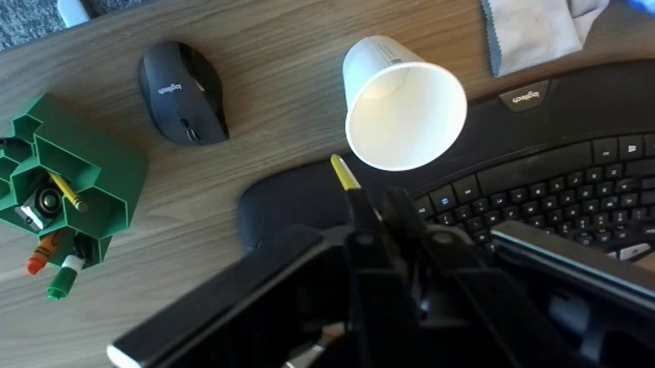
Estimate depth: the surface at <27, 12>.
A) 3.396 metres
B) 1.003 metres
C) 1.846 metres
B)
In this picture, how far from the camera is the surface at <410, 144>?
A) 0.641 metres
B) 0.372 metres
B)
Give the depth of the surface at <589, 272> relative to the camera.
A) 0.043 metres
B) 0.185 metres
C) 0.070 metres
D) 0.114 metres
D)
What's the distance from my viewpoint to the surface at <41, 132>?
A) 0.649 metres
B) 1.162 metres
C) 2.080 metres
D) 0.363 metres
D)
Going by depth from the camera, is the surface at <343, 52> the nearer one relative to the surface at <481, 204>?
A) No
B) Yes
B)
